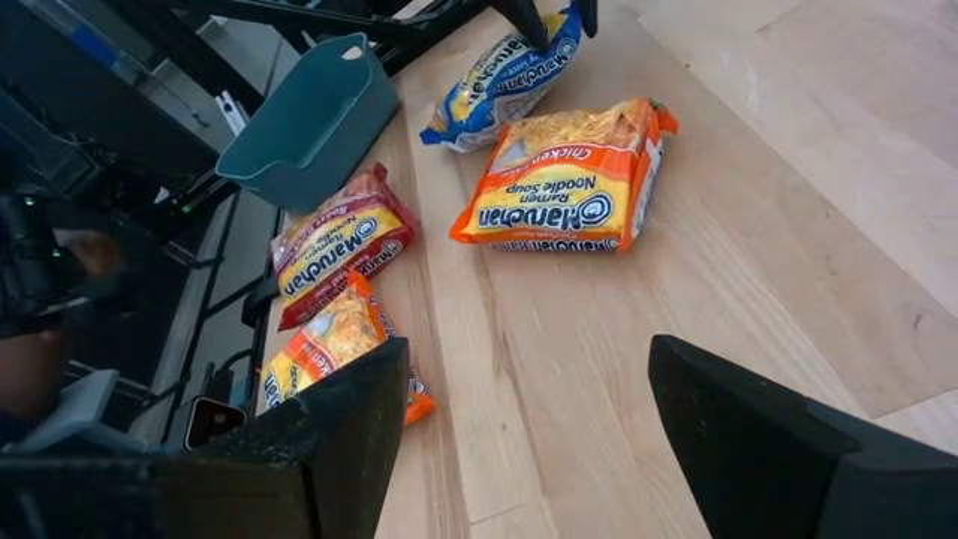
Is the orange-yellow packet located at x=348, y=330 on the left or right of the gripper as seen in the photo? Left
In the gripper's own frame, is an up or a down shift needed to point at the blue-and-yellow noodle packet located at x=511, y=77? Up
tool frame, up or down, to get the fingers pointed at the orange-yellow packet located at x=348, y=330 Down
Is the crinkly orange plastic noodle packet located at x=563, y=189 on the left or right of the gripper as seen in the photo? Right
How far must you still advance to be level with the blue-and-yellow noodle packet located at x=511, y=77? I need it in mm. 289 mm
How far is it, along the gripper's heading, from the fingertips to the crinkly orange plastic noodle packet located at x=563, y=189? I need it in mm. 201 mm
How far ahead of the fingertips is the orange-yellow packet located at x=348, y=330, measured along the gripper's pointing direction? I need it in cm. 20.4 cm
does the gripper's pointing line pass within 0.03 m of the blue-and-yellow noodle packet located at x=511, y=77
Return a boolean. False
